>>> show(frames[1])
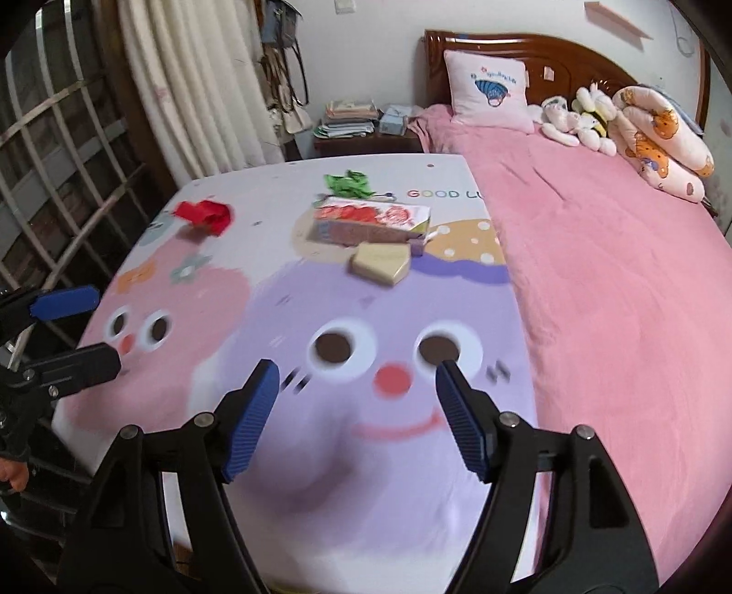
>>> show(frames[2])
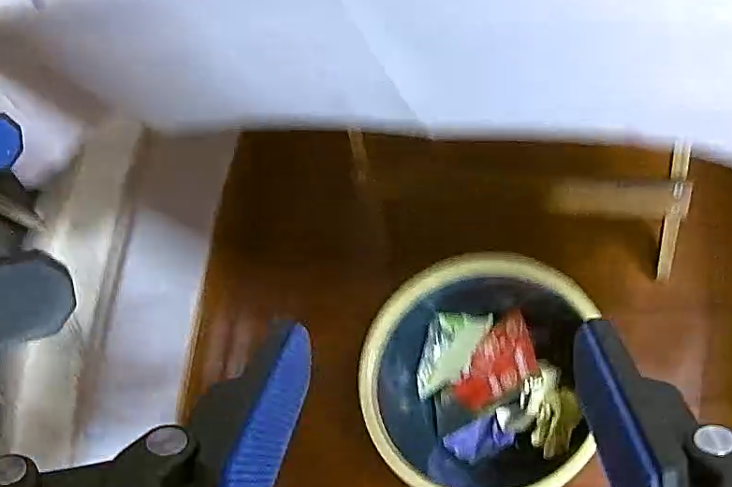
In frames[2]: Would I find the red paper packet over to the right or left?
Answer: Right.
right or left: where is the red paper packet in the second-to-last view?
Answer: Left.
